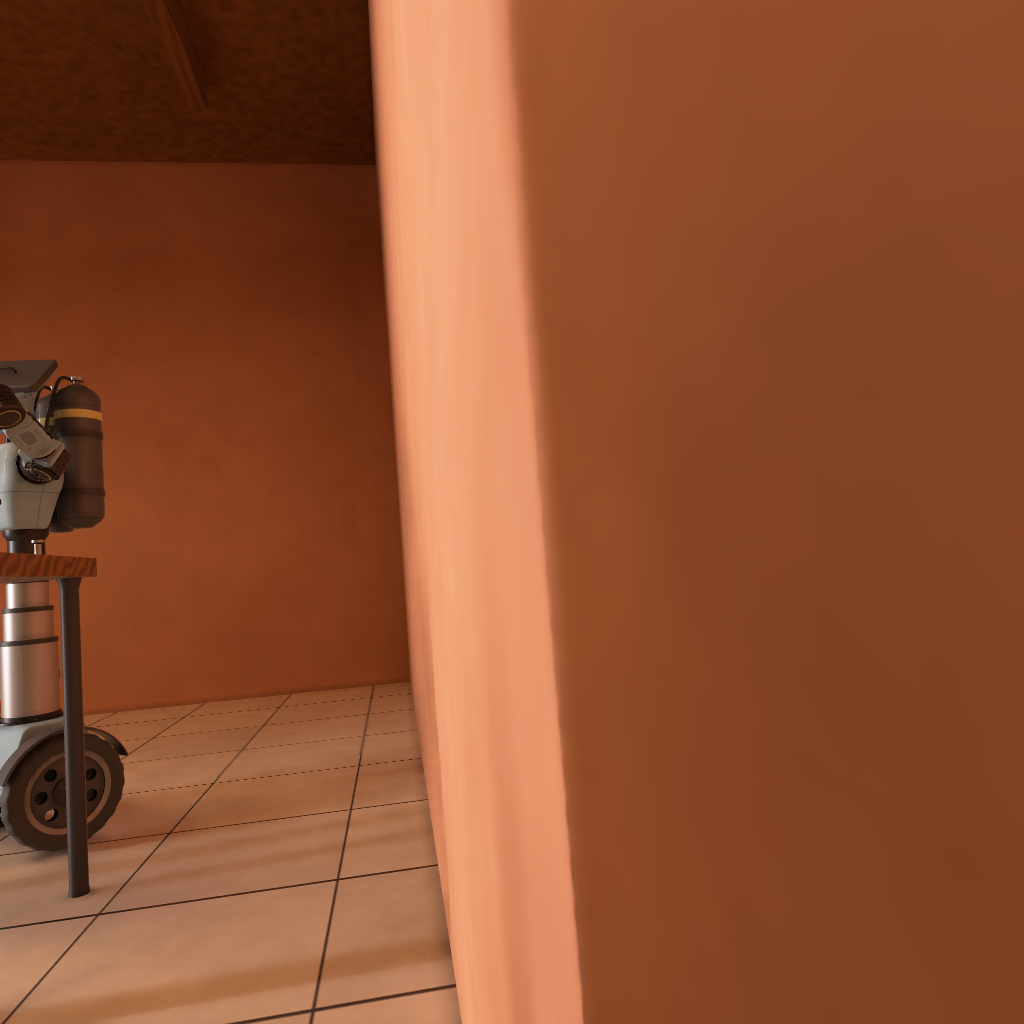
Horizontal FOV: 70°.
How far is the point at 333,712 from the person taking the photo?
4086 mm

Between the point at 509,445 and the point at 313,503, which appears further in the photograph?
the point at 313,503

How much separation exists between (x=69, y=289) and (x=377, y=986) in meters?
5.10

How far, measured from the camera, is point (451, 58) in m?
0.49

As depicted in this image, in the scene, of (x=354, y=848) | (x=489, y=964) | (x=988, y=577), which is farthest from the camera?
(x=354, y=848)

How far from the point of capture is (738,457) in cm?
12.6

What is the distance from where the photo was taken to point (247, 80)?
4279 mm

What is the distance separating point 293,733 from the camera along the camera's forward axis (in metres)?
3.60

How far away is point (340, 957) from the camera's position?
1.42 m

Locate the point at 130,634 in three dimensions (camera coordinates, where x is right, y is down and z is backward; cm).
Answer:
(-251.6, 80.8, -477.2)

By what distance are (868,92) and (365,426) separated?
17.041 ft

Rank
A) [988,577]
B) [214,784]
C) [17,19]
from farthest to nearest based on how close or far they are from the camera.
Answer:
1. [17,19]
2. [214,784]
3. [988,577]

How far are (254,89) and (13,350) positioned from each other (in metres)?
2.34

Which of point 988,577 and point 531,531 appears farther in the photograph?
point 531,531

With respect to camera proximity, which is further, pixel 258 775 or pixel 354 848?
pixel 258 775

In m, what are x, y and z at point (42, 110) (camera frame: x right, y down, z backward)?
(-2.853, -2.440, -4.398)

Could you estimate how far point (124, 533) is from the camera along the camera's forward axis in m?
4.82

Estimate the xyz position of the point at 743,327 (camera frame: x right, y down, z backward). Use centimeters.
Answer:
(3.9, -3.1, -12.1)

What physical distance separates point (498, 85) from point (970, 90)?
29.7 centimetres

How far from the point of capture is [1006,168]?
0.228 ft

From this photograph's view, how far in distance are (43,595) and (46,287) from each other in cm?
347.6

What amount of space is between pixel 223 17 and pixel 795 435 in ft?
15.62

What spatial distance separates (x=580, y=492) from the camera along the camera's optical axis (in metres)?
0.23
